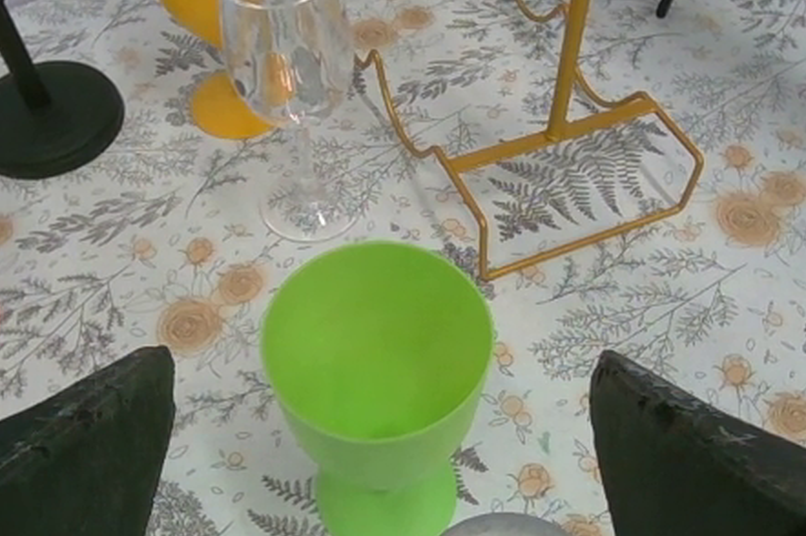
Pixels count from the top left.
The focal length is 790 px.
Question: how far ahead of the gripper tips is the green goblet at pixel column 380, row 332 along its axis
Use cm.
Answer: Approx. 11.5 cm

